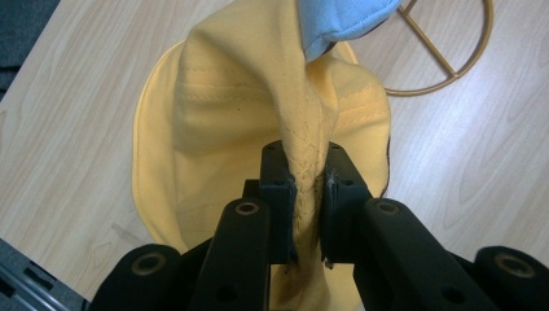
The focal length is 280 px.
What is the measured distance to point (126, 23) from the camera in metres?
0.309

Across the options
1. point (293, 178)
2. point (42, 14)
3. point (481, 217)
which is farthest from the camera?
point (42, 14)

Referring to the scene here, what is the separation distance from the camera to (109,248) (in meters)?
0.297

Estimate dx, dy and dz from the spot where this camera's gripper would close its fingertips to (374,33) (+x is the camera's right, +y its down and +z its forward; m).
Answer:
(0.091, -0.131, 0.167)

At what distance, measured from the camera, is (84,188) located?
30.4cm

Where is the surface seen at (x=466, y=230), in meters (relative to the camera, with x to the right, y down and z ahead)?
(0.181, 0.070, 0.262)

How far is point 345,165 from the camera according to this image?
0.302 feet

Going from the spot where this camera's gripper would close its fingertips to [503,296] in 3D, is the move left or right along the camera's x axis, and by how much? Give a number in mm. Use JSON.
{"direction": "right", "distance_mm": 33}

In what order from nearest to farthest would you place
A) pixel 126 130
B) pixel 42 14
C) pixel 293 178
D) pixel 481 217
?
pixel 293 178 < pixel 481 217 < pixel 126 130 < pixel 42 14

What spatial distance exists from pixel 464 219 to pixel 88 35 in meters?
0.437

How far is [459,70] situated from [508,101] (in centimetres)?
5.3

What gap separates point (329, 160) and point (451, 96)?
0.239 metres

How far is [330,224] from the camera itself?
82 millimetres

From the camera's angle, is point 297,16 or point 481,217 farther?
point 481,217

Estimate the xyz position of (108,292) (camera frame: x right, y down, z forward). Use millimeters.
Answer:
(-30, 25, 51)

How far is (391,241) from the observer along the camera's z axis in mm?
60

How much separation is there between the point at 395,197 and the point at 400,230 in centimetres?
22.5

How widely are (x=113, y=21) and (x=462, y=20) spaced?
0.367 meters

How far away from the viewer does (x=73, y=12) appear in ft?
1.039

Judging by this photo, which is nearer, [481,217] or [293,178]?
[293,178]

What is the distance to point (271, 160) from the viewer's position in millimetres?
96

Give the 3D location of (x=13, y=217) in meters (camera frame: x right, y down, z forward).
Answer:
(-0.290, 0.068, 0.310)

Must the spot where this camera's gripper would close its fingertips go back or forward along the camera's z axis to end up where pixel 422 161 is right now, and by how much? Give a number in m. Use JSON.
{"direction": "forward", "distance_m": 0.156}

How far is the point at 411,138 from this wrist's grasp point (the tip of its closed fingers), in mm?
202

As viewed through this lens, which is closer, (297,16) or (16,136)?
(297,16)

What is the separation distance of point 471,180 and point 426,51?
132 mm

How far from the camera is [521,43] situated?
0.266 meters
